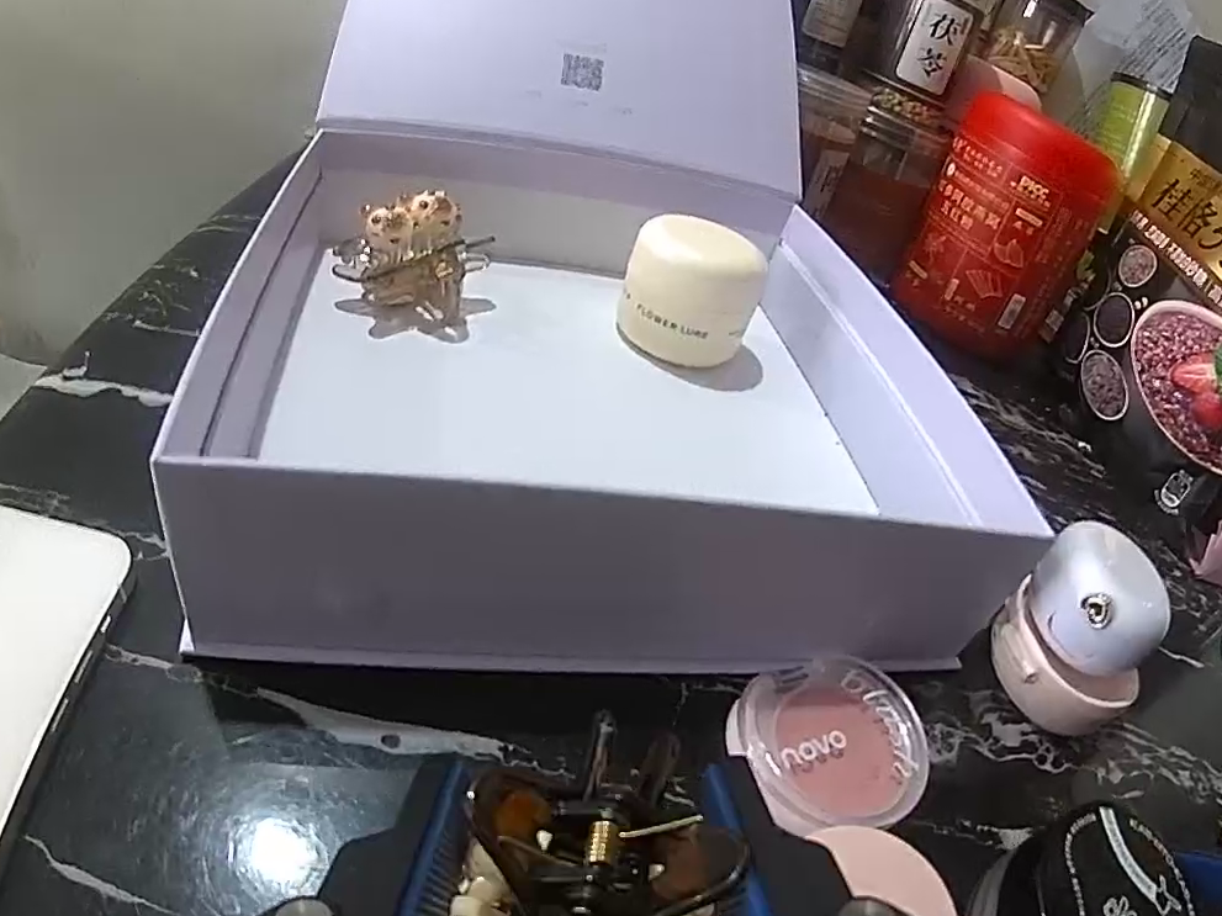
closer to viewer the red canister located at [1004, 223] vs the black marble table located at [176, 766]:
the black marble table
the open lilac box located at [487, 572] depth:
15.9 cm
the cream jar located at [687, 295] est. width:
5.3 cm
depth of the gold hair clip located at [410, 269]:
26.0 cm
